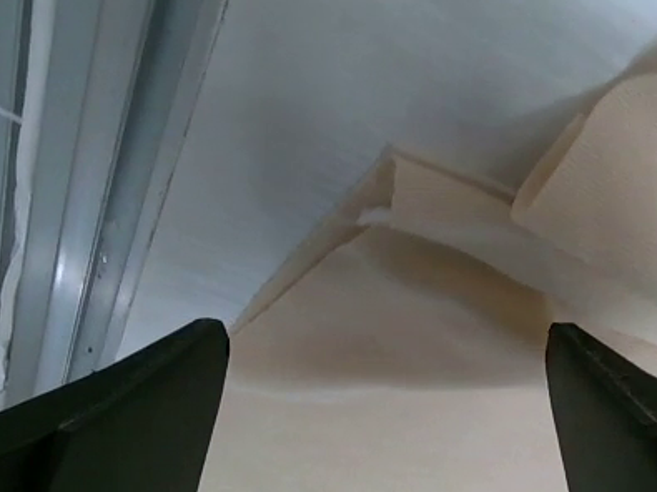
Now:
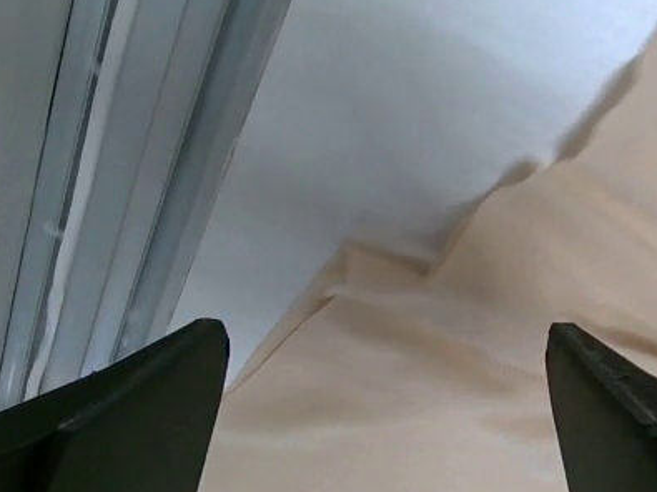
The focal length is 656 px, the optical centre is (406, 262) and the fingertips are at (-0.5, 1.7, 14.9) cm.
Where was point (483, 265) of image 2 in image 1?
[593, 193]
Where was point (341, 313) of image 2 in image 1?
[379, 245]
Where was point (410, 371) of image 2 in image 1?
[468, 323]
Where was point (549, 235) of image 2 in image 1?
out of view
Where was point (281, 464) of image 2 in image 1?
[296, 416]
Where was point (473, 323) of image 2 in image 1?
[569, 271]
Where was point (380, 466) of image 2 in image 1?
[416, 424]
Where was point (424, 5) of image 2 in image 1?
out of view
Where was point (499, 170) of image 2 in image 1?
[636, 47]
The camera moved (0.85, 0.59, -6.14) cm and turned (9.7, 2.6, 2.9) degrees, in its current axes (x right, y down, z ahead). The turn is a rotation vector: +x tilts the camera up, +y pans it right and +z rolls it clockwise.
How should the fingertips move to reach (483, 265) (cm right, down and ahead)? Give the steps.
In image 1: (593, 193)
Lens distortion: small
With the camera's turn undone = (593, 193) rotated by (-9.7, -2.6, -2.9) degrees = (560, 296)
Shift in x = 560 - 483 = 77 px
Pixels from centre = 560 - 406 = 154 px
Depth = (focal length × move right - pixels from centre × move ahead) / shift = (656 × 0.85 - 154 × (-6.14)) / 77 = (557.6 - (-945.56)) / 77 = 1503.16 / 77 = 19.5 cm
Right of the camera = (x - centre x) × depth / focal length = (483 - 406) × 19.5 / 656 = 2.3 cm
Down from the camera = (y - centre y) × depth / focal length = (265 - 262) × 19.5 / 656 = 0.1 cm
Offset = (right, down, depth) - fingertips = (2.3, 0.1, 19.5) - (-0.5, 1.7, 14.9) = (2.8, -1.6, 4.6) cm
Is that point where the fingertips would close? no
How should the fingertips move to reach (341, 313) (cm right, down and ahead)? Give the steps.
In image 1: (379, 245)
Lens distortion: small
With the camera's turn undone = (379, 245) rotated by (-9.7, -2.6, -2.9) degrees = (351, 359)
Shift in y = 359 - 313 = 46 px
Pixels from centre = 359 - 262 = 97 px
Depth = (focal length × move down - pixels from centre × move ahead) / shift = (656 × 0.59 - 97 × (-6.14)) / 46 = (387.04 - (-595.58)) / 46 = 982.62 / 46 = 21.4 cm
Right of the camera = (x - centre x) × depth / focal length = (341 - 406) × 21.4 / 656 = -2.1 cm
Down from the camera = (y - centre y) × depth / focal length = (313 - 262) × 21.4 / 656 = 1.7 cm
Offset = (right, down, depth) - fingertips = (-2.1, 1.7, 21.4) - (-0.5, 1.7, 14.9) = (-1.6, 0.0, 6.5) cm
Is that point where the fingertips would close? no
